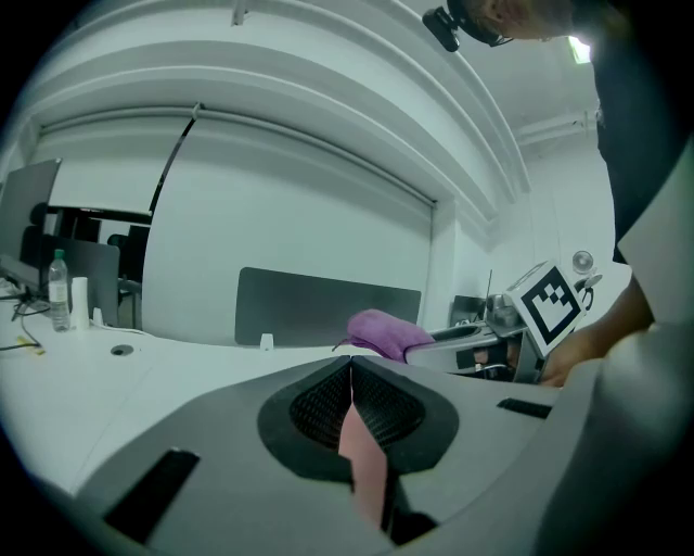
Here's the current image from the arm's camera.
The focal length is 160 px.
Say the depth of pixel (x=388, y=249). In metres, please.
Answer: 1.017 metres
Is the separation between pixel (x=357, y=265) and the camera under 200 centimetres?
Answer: yes
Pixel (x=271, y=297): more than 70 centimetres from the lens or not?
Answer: no
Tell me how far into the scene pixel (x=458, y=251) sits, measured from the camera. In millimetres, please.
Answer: 1088 millimetres
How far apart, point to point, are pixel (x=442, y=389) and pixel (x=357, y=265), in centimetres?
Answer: 85.9 centimetres
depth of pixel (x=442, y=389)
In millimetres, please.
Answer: 61 millimetres
